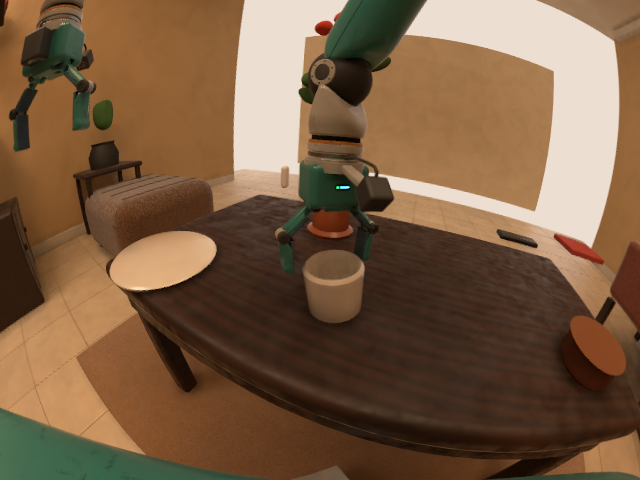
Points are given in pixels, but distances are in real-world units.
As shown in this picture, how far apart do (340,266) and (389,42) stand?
0.294 meters

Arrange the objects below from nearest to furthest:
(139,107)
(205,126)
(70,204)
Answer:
1. (70,204)
2. (139,107)
3. (205,126)

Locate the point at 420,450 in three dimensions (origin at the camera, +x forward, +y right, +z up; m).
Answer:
(0.217, 0.133, -0.279)

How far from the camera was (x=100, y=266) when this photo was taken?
110.6cm

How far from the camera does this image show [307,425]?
54.5cm

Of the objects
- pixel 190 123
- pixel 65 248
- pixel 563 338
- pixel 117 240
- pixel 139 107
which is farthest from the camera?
pixel 190 123

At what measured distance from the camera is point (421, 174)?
4349 mm

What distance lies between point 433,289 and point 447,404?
22.6cm

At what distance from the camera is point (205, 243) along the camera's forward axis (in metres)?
0.466

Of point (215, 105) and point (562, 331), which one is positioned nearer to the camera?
point (562, 331)

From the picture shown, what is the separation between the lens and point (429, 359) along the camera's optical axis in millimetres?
254

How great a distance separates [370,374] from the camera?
0.781 ft

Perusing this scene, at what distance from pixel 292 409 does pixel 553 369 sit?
0.387 meters

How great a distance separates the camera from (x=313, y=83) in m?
0.216

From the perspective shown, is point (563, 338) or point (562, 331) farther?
point (562, 331)

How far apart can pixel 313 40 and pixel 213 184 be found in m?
3.925

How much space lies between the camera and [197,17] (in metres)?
1.742

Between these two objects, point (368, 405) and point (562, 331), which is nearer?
point (368, 405)

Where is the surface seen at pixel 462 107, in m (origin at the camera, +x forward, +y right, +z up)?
(3.516, 2.651, 2.465)

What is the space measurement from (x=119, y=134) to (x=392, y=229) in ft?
8.166

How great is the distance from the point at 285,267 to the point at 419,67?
196.97 inches

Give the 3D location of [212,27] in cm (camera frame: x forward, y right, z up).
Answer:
(200.0, -134.3, 265.5)

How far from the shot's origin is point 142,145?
1875 mm
